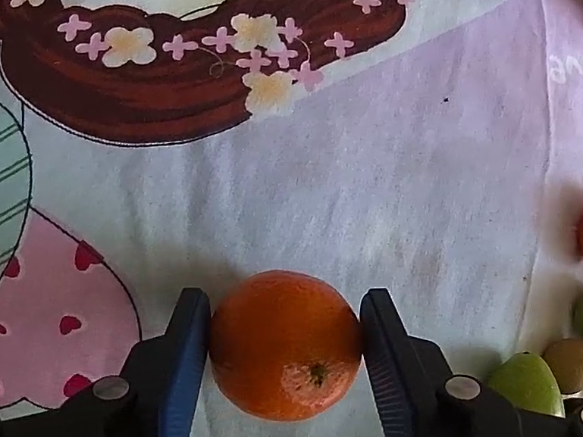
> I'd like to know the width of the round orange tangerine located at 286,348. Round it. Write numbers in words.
four centimetres
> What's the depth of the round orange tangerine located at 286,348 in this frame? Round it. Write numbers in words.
ten centimetres
